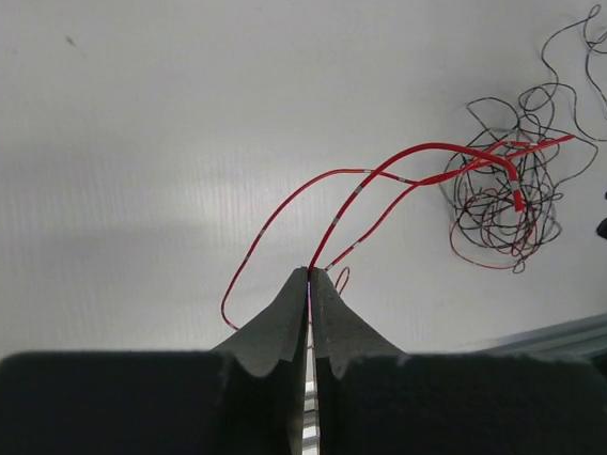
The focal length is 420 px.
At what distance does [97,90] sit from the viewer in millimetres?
288

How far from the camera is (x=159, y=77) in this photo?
0.301 meters

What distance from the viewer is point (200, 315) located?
1.069 ft

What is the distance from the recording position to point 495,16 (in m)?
0.395

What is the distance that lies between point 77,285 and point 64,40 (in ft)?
0.554

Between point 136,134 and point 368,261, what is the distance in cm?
21.3

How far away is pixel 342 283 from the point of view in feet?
1.190

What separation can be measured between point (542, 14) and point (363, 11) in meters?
0.205

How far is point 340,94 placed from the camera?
1.141 feet

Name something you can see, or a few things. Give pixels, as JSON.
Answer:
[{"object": "red cable", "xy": [384, 174]}]

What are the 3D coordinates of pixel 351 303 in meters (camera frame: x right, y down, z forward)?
(0.040, 0.068, 0.367)

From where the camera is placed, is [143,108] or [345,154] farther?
[345,154]

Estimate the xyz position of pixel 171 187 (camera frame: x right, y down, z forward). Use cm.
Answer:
(-10.0, -2.9, 31.0)

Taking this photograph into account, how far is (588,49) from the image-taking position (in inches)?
17.31

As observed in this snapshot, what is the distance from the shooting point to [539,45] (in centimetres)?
41.5

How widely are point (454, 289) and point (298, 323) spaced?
34.6cm

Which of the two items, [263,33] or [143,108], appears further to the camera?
[263,33]

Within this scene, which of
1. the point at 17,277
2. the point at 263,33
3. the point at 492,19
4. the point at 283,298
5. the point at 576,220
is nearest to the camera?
the point at 283,298
